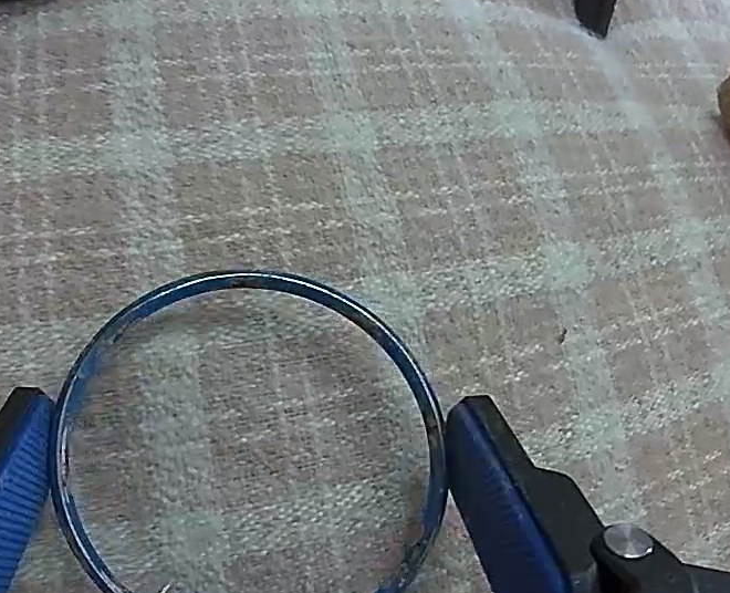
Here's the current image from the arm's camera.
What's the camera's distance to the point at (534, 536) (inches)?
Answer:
The camera is 3.4 in from the point at (534, 536).
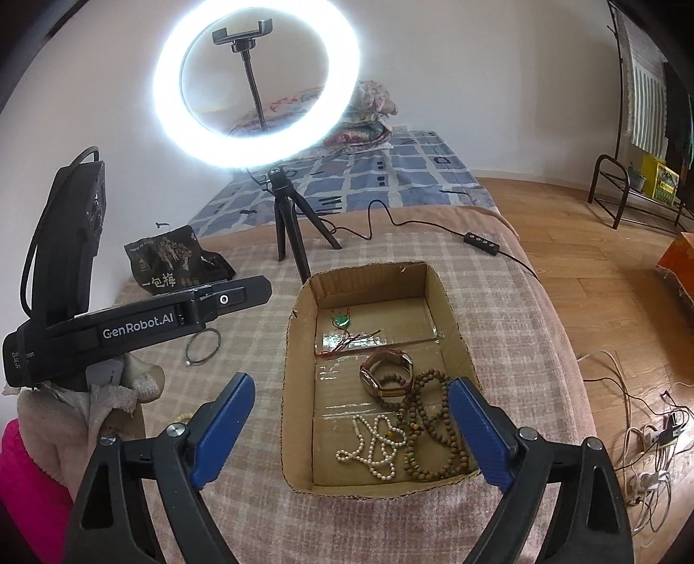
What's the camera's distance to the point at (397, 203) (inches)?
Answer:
The camera is 24.3 in from the point at (397, 203).
